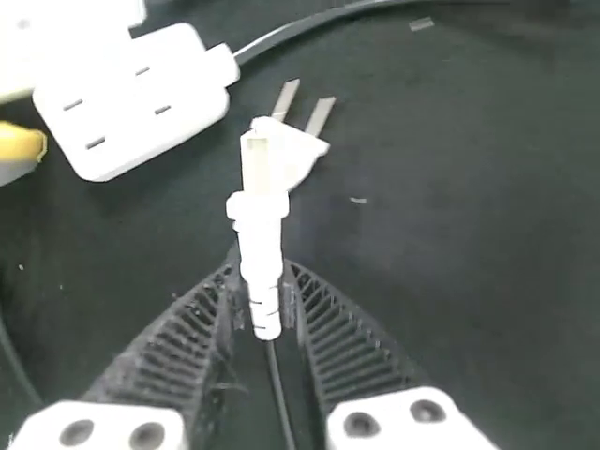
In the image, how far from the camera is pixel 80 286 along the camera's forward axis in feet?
0.481

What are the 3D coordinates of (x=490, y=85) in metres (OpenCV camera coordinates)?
(0.071, -0.048, 0.155)

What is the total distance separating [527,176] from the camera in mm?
160

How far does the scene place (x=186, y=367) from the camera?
8.9 cm

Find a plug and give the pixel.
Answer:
(277, 156)

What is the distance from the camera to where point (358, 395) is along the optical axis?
0.083m

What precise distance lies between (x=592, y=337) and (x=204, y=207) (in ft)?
0.525

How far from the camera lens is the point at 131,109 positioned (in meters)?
0.122

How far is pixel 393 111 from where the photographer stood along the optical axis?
5.99 inches

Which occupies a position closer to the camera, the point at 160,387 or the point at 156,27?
the point at 160,387

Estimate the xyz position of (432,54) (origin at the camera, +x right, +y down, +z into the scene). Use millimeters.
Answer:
(49, -58, 152)

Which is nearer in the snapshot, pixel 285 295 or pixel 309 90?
pixel 285 295

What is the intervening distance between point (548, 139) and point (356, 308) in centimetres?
11.0

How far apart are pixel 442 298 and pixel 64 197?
13.9 cm

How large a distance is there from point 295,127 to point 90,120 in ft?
0.212

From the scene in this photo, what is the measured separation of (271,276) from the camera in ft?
0.385

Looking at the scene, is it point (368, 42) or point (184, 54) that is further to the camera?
point (368, 42)

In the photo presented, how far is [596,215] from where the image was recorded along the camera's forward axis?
0.165m
